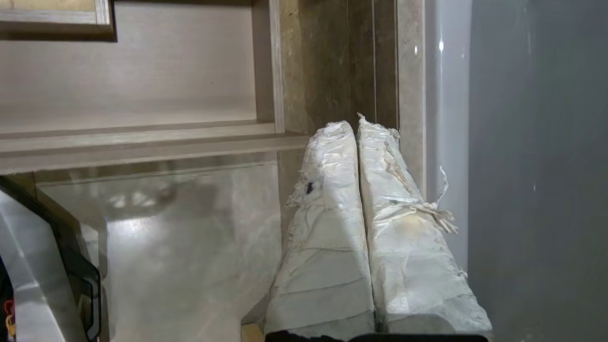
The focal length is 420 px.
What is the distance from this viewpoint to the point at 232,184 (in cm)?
103.8

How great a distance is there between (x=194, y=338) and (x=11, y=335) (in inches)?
16.73

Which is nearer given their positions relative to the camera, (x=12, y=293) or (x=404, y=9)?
(x=404, y=9)

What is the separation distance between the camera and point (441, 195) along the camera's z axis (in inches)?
21.08

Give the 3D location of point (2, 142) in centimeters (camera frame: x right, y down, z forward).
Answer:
(-43.6, -4.2, 61.2)

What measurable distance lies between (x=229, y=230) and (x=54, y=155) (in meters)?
0.542

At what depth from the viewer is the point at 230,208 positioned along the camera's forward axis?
104.4cm

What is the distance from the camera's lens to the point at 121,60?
664 mm

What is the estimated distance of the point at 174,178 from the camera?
98.1 cm

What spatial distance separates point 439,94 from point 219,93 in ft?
1.258

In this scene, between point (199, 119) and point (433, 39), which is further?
point (199, 119)

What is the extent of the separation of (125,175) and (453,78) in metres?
0.735

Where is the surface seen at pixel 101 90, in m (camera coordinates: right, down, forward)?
(-0.318, -0.128, 0.659)

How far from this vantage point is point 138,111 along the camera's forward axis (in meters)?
0.682

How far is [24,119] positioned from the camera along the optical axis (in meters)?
0.628

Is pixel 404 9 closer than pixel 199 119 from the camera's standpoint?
Yes

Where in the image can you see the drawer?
(97, 139)

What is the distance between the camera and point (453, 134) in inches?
20.86
